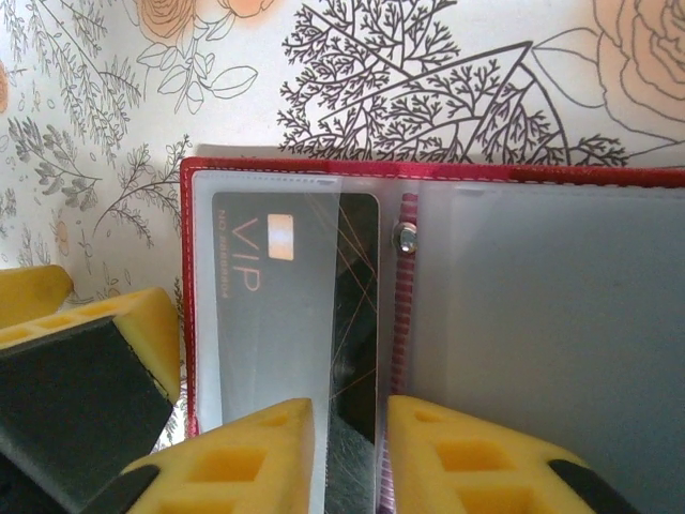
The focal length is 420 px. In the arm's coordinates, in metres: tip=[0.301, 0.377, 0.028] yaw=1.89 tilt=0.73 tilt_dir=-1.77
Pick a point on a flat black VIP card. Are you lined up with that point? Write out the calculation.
Flat black VIP card: pixel (257, 284)
Spot straight below the gripper: (379, 397)
Offset right in the picture ~ -0.040 m
Offset up in the picture ~ 0.025 m
Picture right, in the arm's axes = (cos(yaw), sin(yaw)) = (cos(1.89), sin(1.89)) = (-0.314, 0.949)
Picture up, in the arm's axes = (-sin(yaw), cos(yaw)) = (-0.949, -0.314)
Move = offset right * picture right + offset up * picture up = -0.040 * (-0.314, 0.949) + 0.025 * (-0.949, -0.314) = (-0.011, -0.046) m
New position = tip + move = (0.301, 0.377) + (-0.011, -0.046) = (0.290, 0.331) m
Distance to move = sqrt((-0.011)**2 + (-0.046)**2) = 0.047 m
Lined up (within 0.02 m)? 0.047 >= 0.02, so no
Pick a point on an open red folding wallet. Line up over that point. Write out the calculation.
Open red folding wallet: pixel (535, 176)
Spot straight below the gripper: (379, 397)
Offset right in the picture ~ 0.035 m
Offset up in the picture ~ 0.051 m
Picture right, in the arm's axes = (cos(yaw), sin(yaw)) = (cos(1.89), sin(1.89)) = (-0.314, 0.949)
Picture up, in the arm's axes = (-sin(yaw), cos(yaw)) = (-0.949, -0.314)
Move = offset right * picture right + offset up * picture up = 0.035 * (-0.314, 0.949) + 0.051 * (-0.949, -0.314) = (-0.059, 0.017) m
New position = tip + move = (0.301, 0.377) + (-0.059, 0.017) = (0.242, 0.394) m
Distance to move = sqrt((-0.059)**2 + 0.017**2) = 0.061 m
Lined up before moving (within 0.02 m)? 0.061 >= 0.02, so no
